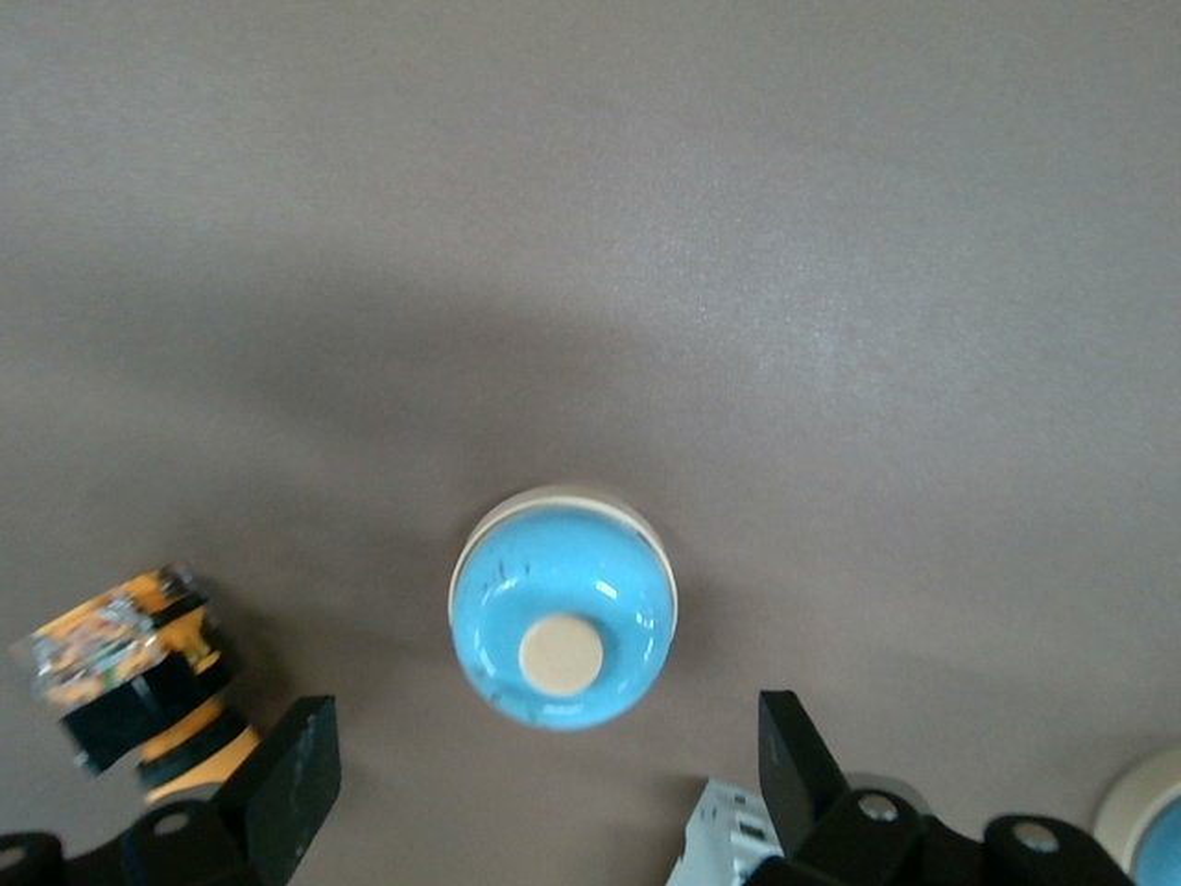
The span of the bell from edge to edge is 59 millimeters.
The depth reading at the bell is 172 millimeters.
